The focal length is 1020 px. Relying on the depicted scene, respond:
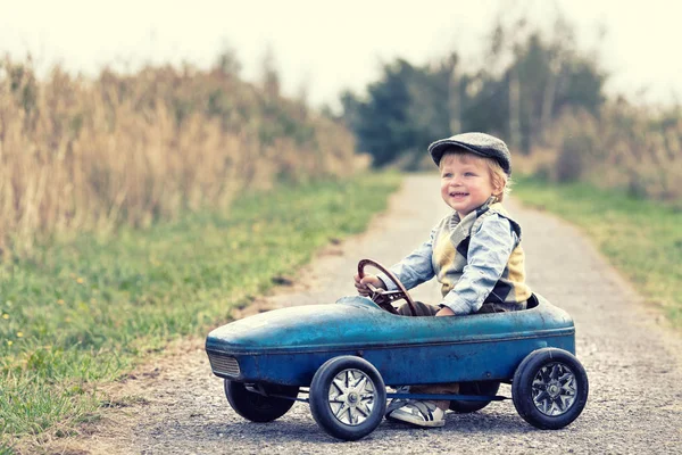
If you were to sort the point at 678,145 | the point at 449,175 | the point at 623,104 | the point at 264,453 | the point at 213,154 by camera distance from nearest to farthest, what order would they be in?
the point at 264,453 → the point at 449,175 → the point at 213,154 → the point at 678,145 → the point at 623,104

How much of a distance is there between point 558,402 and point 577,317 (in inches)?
130

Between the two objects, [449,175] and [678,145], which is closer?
[449,175]

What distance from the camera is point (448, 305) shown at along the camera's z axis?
4.55m

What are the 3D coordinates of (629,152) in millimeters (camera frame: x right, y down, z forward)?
(5811, -1502, 20672)

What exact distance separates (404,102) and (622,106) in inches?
1101

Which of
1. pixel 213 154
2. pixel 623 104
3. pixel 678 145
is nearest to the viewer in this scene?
pixel 213 154

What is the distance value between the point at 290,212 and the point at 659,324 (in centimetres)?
740

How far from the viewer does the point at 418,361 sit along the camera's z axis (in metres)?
4.48

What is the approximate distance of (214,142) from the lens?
595 inches

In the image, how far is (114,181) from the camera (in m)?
12.2

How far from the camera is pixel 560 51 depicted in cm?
4797

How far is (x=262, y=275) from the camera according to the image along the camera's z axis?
347 inches

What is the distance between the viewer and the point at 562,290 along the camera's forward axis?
30.1ft

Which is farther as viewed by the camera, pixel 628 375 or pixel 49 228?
pixel 49 228

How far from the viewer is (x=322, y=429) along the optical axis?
4430mm

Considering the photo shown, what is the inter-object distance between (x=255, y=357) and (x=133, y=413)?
909mm

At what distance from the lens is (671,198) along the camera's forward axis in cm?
1762

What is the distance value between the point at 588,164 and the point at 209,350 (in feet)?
66.3

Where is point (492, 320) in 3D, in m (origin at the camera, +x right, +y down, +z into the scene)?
(0.68, 0.42, 4.61)

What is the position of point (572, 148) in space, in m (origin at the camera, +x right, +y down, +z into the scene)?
(5.60, -1.91, 24.80)

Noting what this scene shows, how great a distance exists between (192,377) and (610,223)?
10.3 m

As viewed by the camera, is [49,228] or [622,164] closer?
[49,228]
